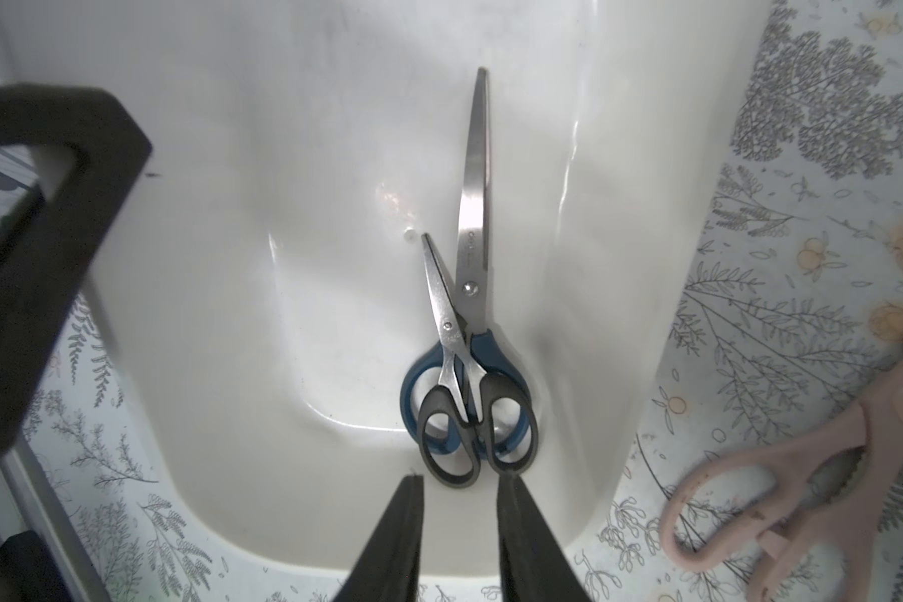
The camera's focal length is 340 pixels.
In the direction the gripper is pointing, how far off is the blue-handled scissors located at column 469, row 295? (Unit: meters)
0.074 meters
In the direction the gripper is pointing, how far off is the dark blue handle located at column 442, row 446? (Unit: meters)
0.063 meters
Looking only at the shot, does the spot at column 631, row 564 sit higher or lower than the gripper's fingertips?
Lower
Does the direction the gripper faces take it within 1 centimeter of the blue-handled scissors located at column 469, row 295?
No
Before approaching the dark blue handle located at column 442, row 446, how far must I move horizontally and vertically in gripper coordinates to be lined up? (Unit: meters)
Left by 0.010 meters / down by 0.053 meters
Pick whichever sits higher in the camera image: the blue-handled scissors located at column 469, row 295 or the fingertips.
The blue-handled scissors located at column 469, row 295
